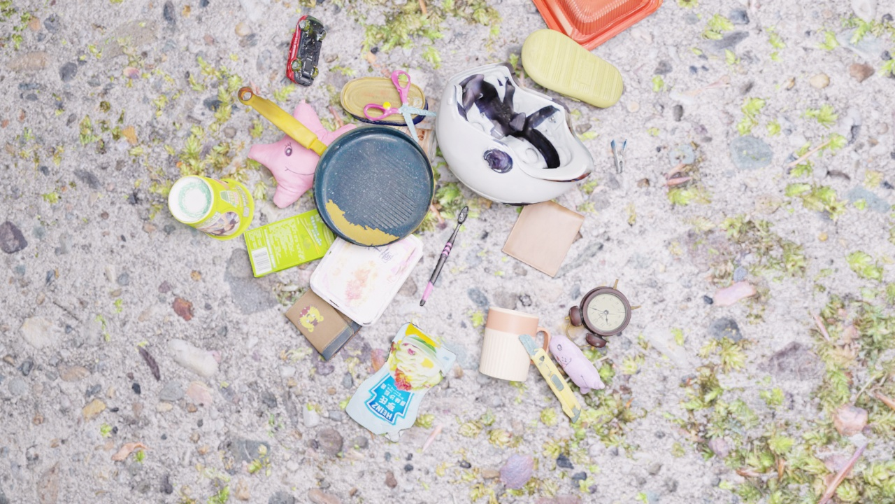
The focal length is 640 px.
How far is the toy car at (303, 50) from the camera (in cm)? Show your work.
Opposite edges: (311, 16), (298, 84)
Real size across the view ≈ 12.2 cm
Size in pixels = √((311 − 298)² + (84 − 16)²) = 69 px
Distance from the camera = focal length × real size ÷ size in pixels = 640 × 12.2 ÷ 69 = 113.2 cm
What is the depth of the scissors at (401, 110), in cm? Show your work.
Opposite edges: (364, 105), (418, 141)
Real size across the view ≈ 10.8 cm
Size in pixels = √((418 − 364)² + (141 − 105)²) = 65 px
Distance from the camera = focal length × real size ÷ size in pixels = 640 × 10.8 ÷ 65 = 106.3 cm
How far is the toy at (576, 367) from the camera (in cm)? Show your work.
Opposite edges: (552, 336), (596, 389)
Real size across the view ≈ 11.0 cm
Size in pixels = √((596 − 552)² + (389 − 336)²) = 69 px
Distance from the camera = focal length × real size ÷ size in pixels = 640 × 11.0 ÷ 69 = 102.0 cm
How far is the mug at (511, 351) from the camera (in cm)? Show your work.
Opposite edges: (521, 312), (507, 380)
Real size across the view ≈ 11.4 cm
Size in pixels = √((521 − 507)² + (380 − 312)²) = 69 px
Distance from the camera = focal length × real size ÷ size in pixels = 640 × 11.4 ÷ 69 = 105.7 cm
